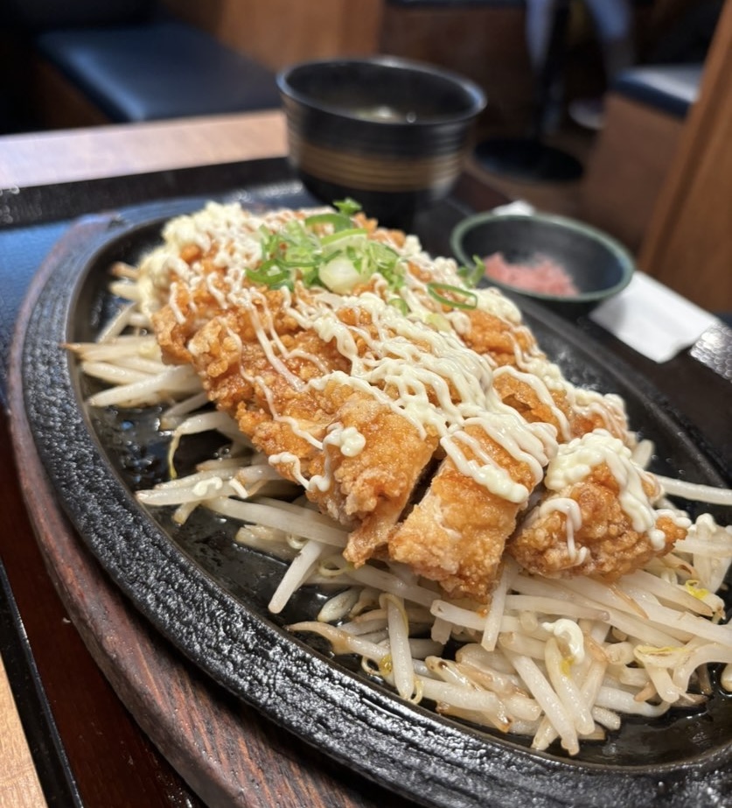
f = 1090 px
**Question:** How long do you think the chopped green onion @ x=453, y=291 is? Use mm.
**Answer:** 21 mm

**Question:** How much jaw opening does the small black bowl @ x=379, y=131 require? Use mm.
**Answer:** 95 mm

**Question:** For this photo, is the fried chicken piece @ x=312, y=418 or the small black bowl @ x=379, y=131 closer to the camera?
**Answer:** the fried chicken piece

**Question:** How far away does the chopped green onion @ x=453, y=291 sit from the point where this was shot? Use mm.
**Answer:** 428 mm

